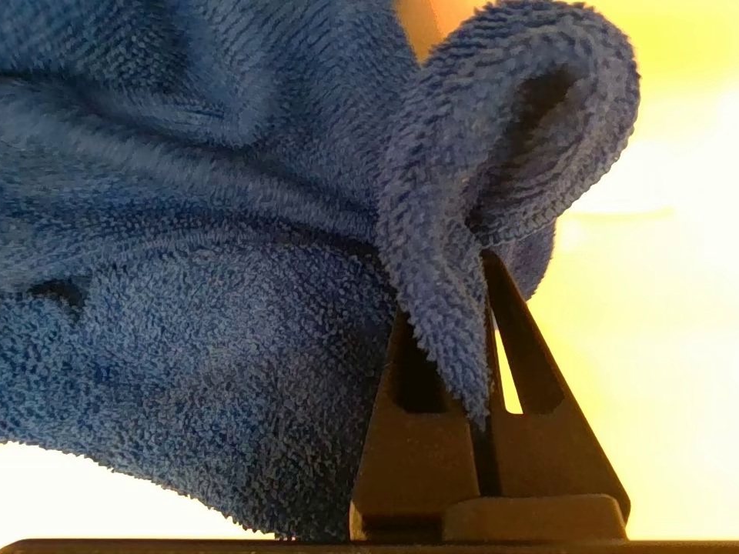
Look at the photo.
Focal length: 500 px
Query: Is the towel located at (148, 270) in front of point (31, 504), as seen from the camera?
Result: yes
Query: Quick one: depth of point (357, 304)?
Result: approximately 14.0 cm
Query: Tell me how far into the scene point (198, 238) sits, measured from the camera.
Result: approximately 15.6 cm
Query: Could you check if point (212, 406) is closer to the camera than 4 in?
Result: no
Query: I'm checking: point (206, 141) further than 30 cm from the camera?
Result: no
